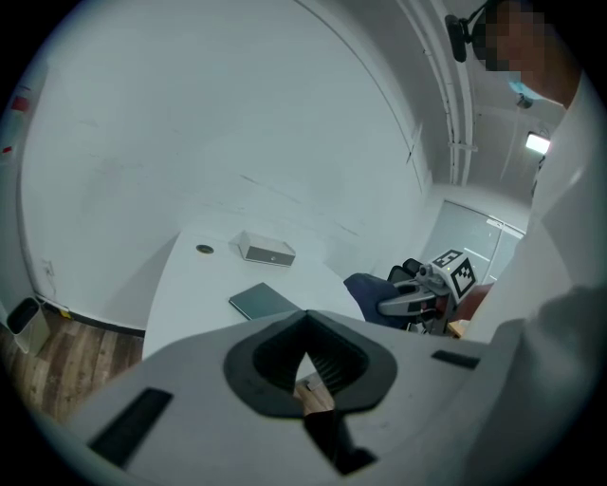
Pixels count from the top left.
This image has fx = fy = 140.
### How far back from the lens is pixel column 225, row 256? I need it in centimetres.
50.3 centimetres

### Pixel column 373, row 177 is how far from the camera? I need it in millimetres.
968 millimetres

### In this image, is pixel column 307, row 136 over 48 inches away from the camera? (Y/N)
N

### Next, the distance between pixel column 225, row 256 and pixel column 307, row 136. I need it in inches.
25.9 inches

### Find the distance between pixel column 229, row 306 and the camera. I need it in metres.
0.307 metres

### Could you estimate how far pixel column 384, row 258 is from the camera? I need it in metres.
1.713 metres

